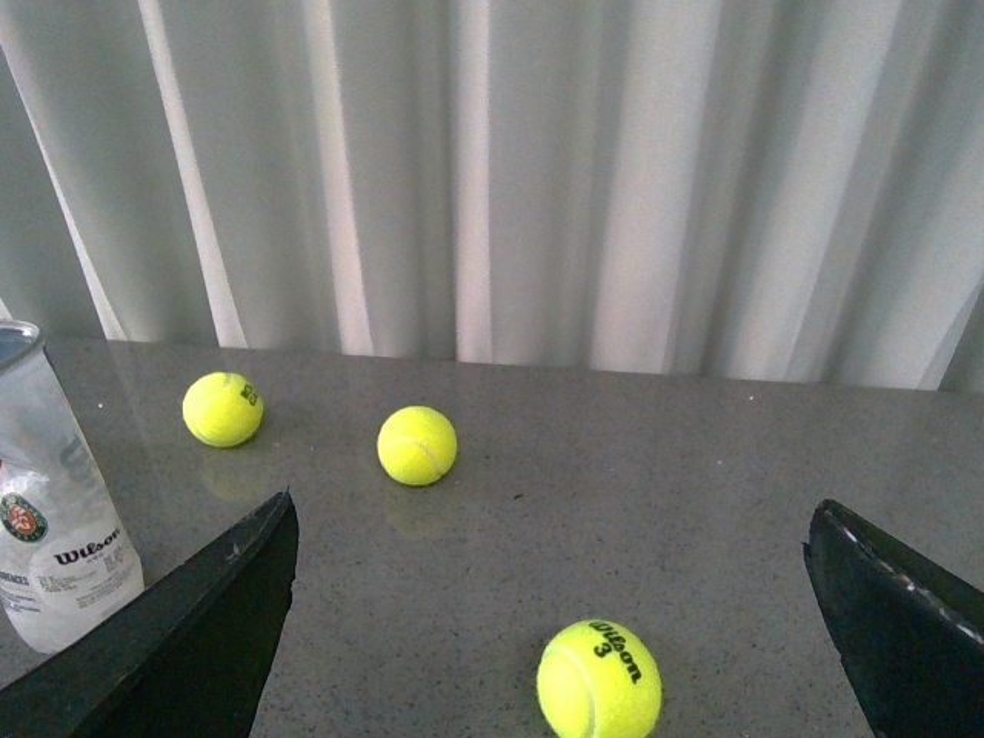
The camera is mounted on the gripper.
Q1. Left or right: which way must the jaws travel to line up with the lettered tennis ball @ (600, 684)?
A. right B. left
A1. A

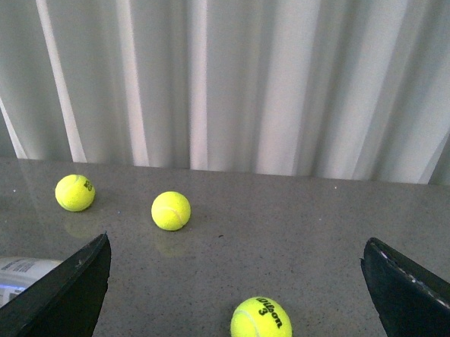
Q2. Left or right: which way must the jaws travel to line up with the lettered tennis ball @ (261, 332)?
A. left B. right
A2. B

